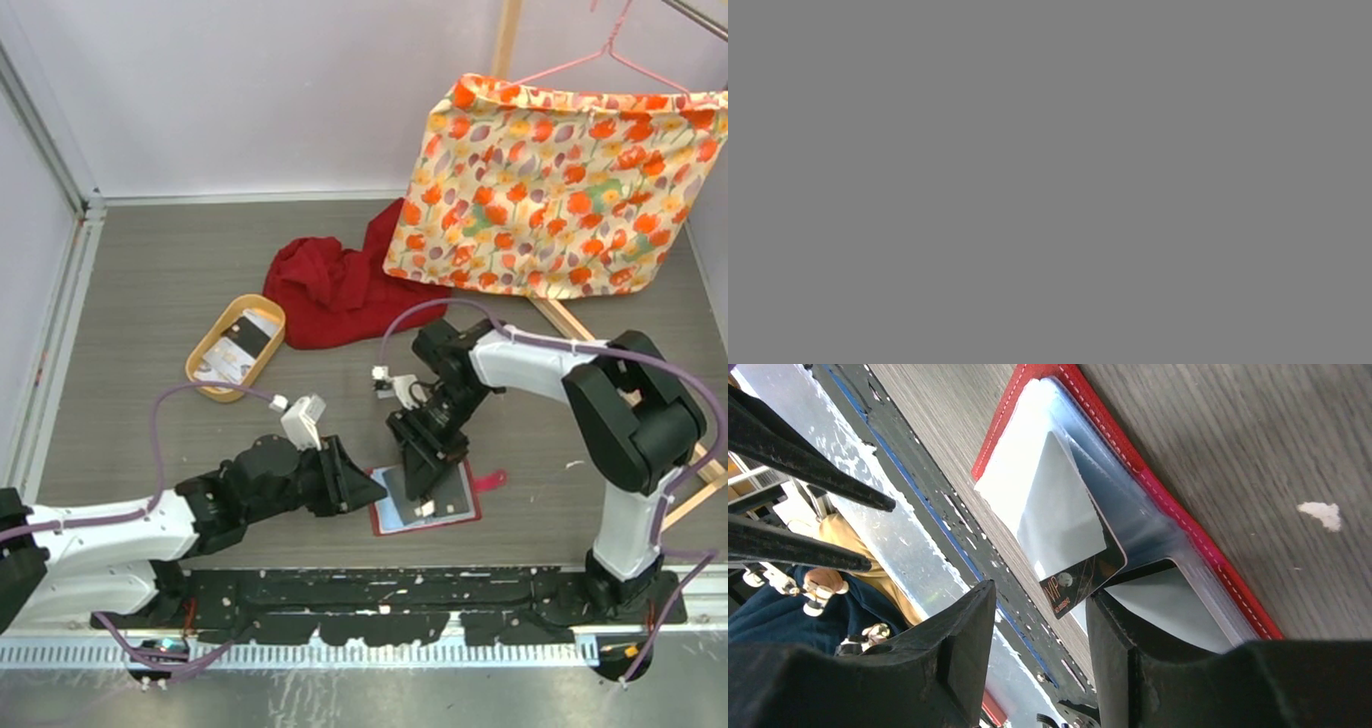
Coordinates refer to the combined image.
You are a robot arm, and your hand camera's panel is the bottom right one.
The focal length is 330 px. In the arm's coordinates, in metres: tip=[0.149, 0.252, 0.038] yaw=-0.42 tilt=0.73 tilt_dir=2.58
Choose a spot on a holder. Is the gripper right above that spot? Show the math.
Holder: pixel (1185, 519)
Where the gripper would land: (1053, 577)
Gap right in the image: about 0.043 m
Gap up in the image: about 0.046 m
Image right, in the arm's axes = (cos(yaw), sin(yaw)) = (cos(-0.42), sin(-0.42)) = (0.913, -0.408)
Image up, in the arm's axes = (-sin(yaw), cos(yaw)) = (0.408, 0.913)
Move = gap right * image right + gap up * image up = 0.043 * (0.913, -0.408) + 0.046 * (0.408, 0.913) = (0.058, 0.024) m
New position = tip + move = (0.149, 0.252) + (0.058, 0.024) = (0.207, 0.276) m
Length of the move = sqrt(0.058^2 + 0.024^2) = 0.063 m
Lined up (within 0.02 m)? 0.063 >= 0.02, so no
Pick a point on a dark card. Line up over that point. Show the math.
Dark card: pixel (1083, 574)
Where the gripper would land: (1053, 577)
Gap right in the image: about 0.017 m
Gap up in the image: about 0.015 m
Image right, in the arm's axes = (cos(yaw), sin(yaw)) = (cos(-0.42), sin(-0.42)) = (0.913, -0.408)
Image up, in the arm's axes = (-sin(yaw), cos(yaw)) = (0.408, 0.913)
Move = gap right * image right + gap up * image up = 0.017 * (0.913, -0.408) + 0.015 * (0.408, 0.913) = (0.022, 0.007) m
New position = tip + move = (0.149, 0.252) + (0.022, 0.007) = (0.171, 0.259) m
Length of the move = sqrt(0.022^2 + 0.007^2) = 0.023 m
Lined up already (within 0.02 m)? 0.023 >= 0.02, so no
